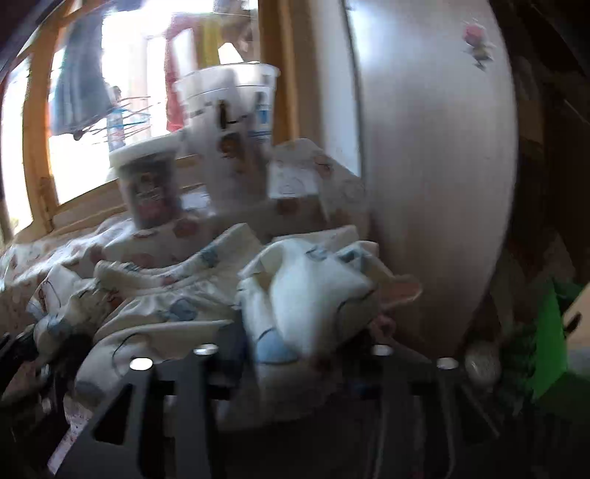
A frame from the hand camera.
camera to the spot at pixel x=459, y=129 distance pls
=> 13.6 centimetres
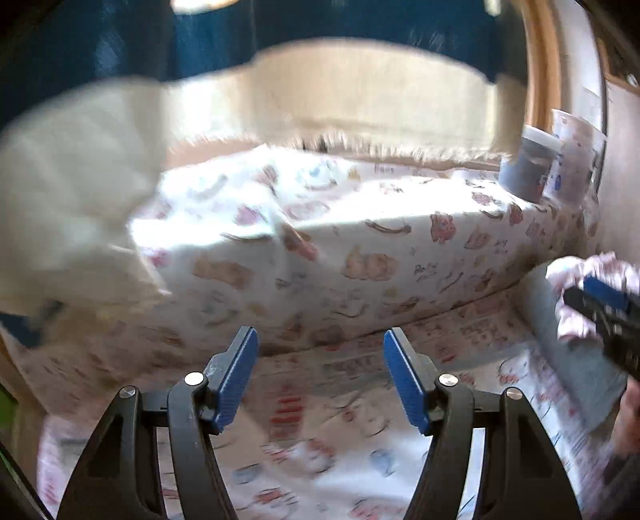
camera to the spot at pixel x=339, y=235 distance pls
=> 21.3 centimetres
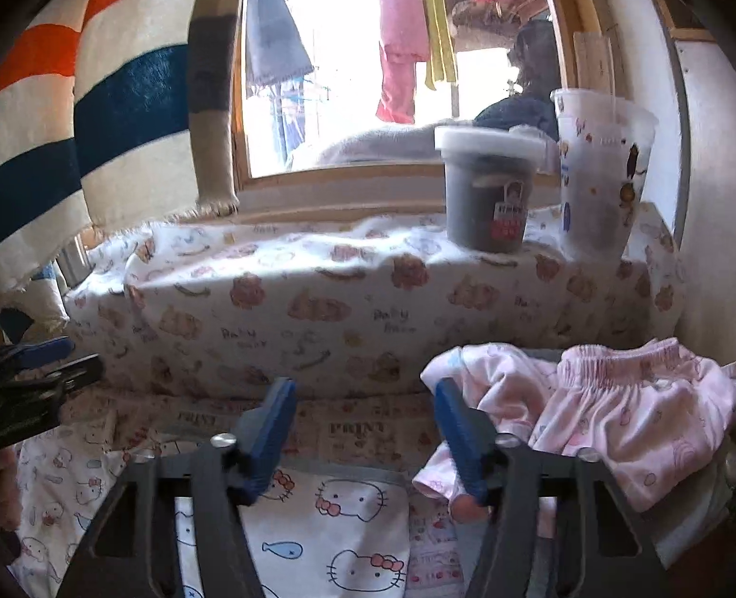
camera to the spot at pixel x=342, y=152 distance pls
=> 42.9 centimetres
